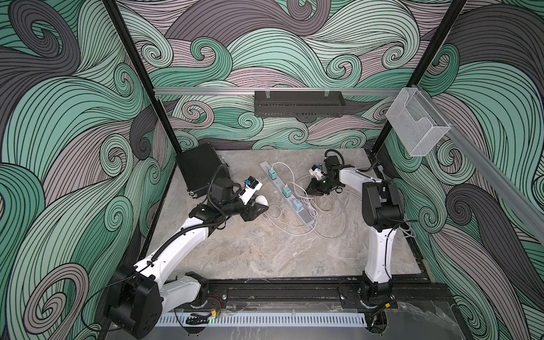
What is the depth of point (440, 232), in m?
0.815
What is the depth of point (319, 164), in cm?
98.8
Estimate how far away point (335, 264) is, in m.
0.827
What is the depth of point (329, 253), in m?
0.860
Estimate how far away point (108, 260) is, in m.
0.726
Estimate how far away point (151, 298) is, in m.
0.395
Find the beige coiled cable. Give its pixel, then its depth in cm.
(313, 237), 89.9 cm
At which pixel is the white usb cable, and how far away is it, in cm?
(315, 220), 91.9 cm
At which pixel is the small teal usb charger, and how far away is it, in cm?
(273, 175), 103.5 cm
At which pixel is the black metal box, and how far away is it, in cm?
(197, 161), 110.8 cm
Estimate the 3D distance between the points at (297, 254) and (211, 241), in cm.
36.8
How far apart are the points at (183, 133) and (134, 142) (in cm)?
33.8
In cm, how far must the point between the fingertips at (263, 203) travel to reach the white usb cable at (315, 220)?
28.5
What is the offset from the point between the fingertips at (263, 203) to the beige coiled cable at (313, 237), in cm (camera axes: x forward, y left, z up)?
11.4, -21.4, -16.9
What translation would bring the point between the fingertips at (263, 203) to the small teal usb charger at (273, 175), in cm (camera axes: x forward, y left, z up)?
24.9, -4.3, 9.6
